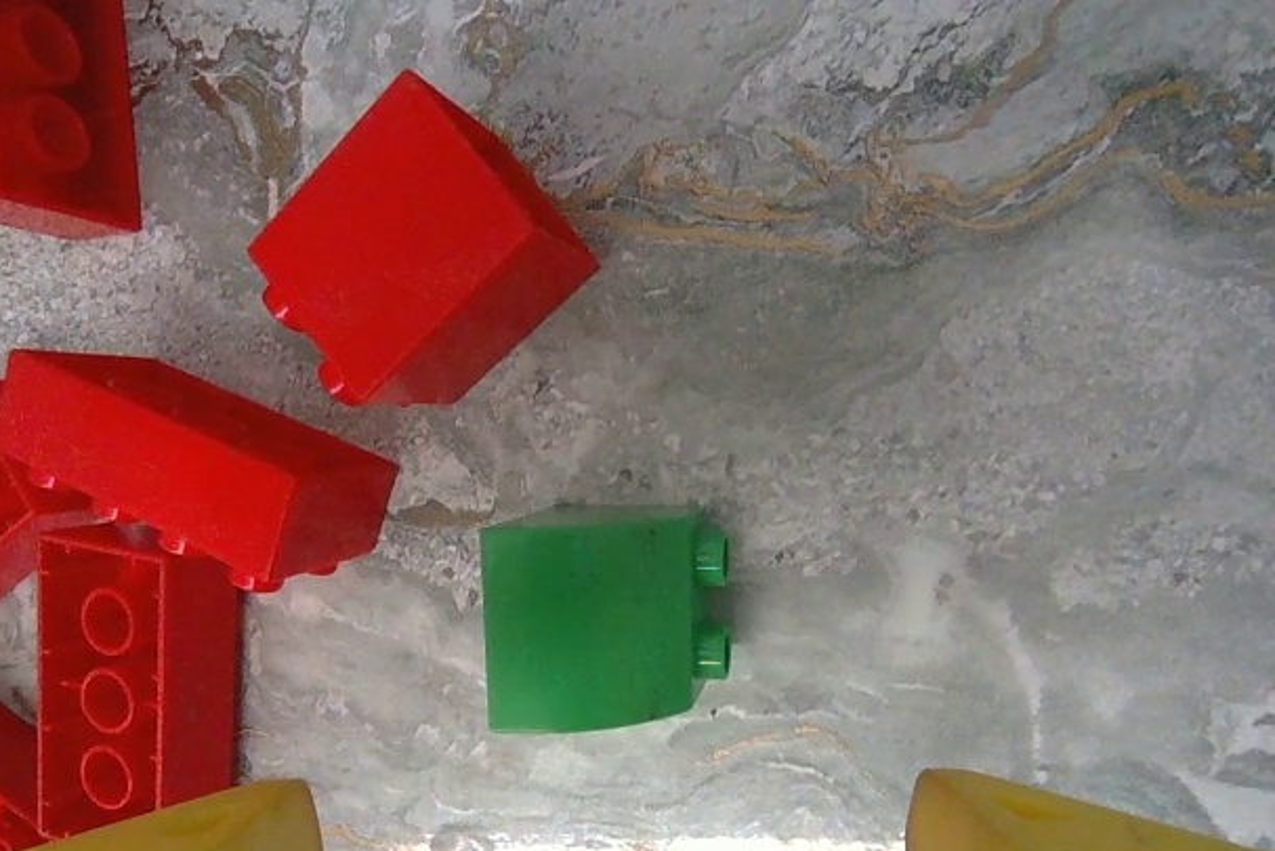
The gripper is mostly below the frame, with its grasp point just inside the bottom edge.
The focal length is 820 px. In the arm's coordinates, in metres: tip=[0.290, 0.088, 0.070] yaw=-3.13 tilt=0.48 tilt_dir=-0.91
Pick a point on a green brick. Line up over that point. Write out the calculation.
Green brick: pixel (593, 620)
Going straight down, the gripper lands at: (685, 715)
Gap right in the image ≈ -0.012 m
Gap up in the image ≈ 0.016 m
Image right, in the arm's axes = (cos(yaw), sin(yaw)) = (cos(-3.13), sin(-3.13)) = (-1.000, -0.012)
Image up, in the arm's axes = (-sin(yaw), cos(yaw)) = (0.012, -1.000)
Move = gap right × image right + gap up × image up = -0.012 × (-1.000, -0.012) + 0.016 × (0.012, -1.000) = (0.012, -0.016) m
New position = tip + move = (0.290, 0.088) + (0.012, -0.016) = (0.302, 0.072) m
Length of the move = √(0.012² + (-0.016)²) = 0.02000 m
Lined up to begin with (within 0.02 m)? 0.02000 ≥ 0.02, so no
